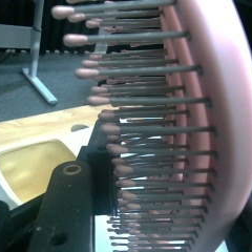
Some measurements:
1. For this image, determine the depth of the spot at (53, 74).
1.963 metres
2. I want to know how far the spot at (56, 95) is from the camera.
1.695 metres
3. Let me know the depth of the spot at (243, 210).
0.063 metres
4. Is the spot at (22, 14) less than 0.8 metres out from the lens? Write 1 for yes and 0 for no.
0
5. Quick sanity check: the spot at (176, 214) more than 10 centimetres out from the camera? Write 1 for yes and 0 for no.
0
